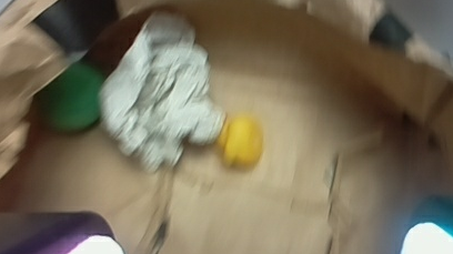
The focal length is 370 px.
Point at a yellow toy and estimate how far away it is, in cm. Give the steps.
Position in the image: (241, 143)
Endpoints: (217, 141), (262, 141)
Apparent span = 262 - 217 = 45 px
Actual span ~ 2.9 cm
Depth = focal length * actual span / apparent span = 370 * 2.9 / 45 = 23.8 cm
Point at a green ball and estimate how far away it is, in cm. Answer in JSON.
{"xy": [68, 104], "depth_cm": 21.8}
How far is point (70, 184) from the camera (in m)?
0.226
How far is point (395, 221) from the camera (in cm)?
23.1
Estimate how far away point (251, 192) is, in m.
0.234
